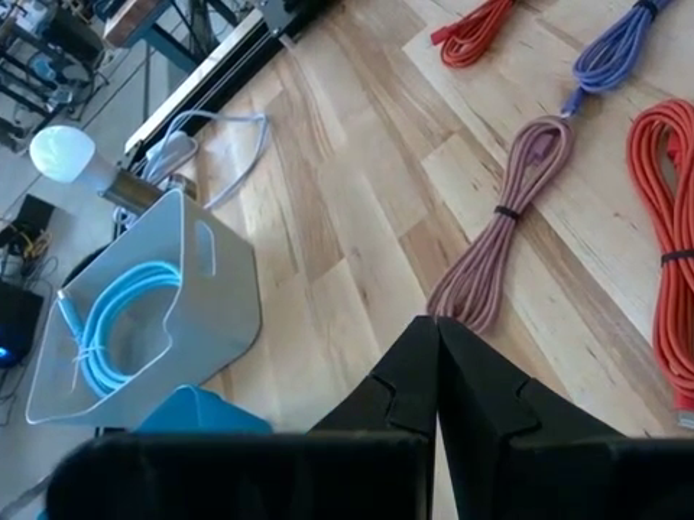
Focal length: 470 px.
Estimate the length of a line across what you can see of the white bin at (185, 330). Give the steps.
True size: about 21.4 cm
Edges: (43, 422), (240, 240)
Size in the image = sqrt((240 - 43)^2 + (422 - 240)^2) = 268 px
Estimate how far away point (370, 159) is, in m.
0.402
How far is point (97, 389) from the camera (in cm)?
40.1
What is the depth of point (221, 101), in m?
0.628
